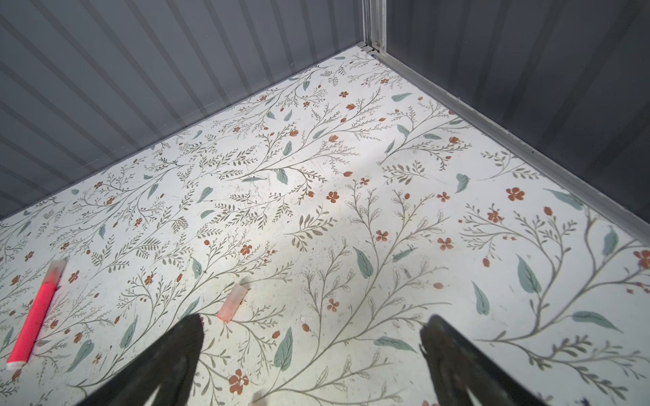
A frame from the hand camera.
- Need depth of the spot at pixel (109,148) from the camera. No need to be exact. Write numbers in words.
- Twenty inches.
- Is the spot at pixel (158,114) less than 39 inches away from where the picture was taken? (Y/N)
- Y.
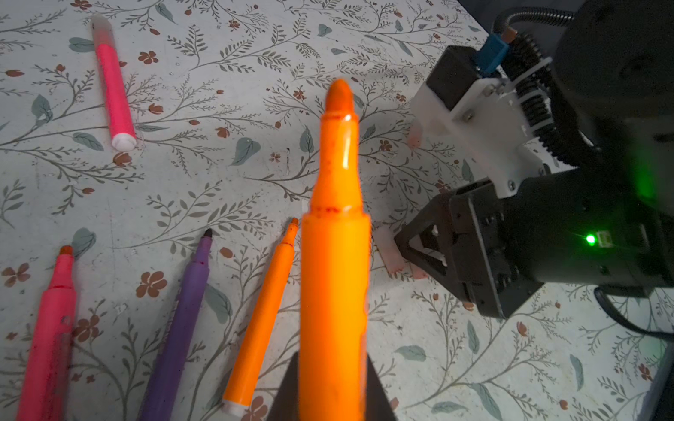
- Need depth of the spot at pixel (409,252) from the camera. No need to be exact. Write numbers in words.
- Nine inches.
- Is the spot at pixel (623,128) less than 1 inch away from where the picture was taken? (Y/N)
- N.
